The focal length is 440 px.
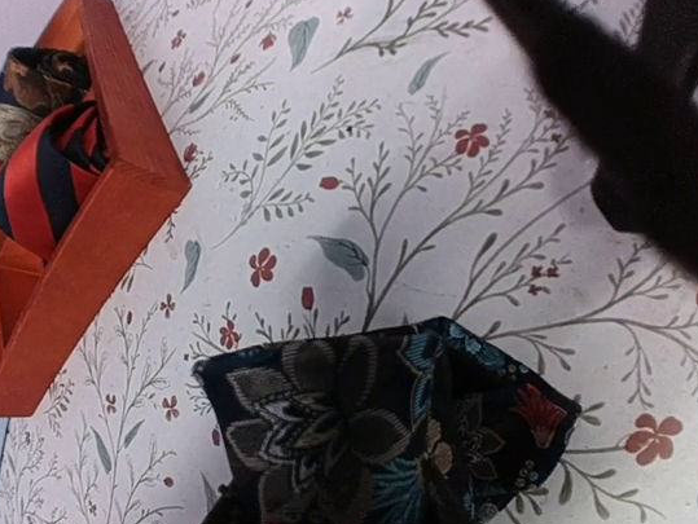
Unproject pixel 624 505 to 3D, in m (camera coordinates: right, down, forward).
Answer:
(0.089, 0.078, 0.108)

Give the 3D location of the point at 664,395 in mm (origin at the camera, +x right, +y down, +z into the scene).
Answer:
(99, 42, 110)

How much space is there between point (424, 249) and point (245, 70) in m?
0.150

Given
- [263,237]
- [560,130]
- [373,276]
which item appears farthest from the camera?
[263,237]

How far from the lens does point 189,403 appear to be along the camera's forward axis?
204mm

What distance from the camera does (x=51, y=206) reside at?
190 mm

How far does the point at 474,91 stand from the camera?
16.0cm

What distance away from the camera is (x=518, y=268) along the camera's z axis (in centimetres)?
14.2

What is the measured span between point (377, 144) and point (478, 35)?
0.064m

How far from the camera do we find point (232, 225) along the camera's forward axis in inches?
8.23

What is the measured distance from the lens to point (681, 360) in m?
0.109

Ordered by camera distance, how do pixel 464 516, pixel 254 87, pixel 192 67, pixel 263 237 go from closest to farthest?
pixel 464 516, pixel 263 237, pixel 254 87, pixel 192 67

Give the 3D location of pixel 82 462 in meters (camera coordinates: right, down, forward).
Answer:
(-0.186, 0.142, 0.249)

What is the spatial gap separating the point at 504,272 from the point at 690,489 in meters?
0.100

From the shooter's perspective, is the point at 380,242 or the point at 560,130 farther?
the point at 380,242

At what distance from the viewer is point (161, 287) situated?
229mm

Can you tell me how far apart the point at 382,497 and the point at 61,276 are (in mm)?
228

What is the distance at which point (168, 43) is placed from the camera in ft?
0.923

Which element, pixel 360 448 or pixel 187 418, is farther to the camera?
pixel 187 418

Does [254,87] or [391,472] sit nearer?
[391,472]

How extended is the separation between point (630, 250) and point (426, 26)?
12.7 cm

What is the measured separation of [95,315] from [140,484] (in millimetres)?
114

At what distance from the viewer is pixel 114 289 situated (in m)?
0.253
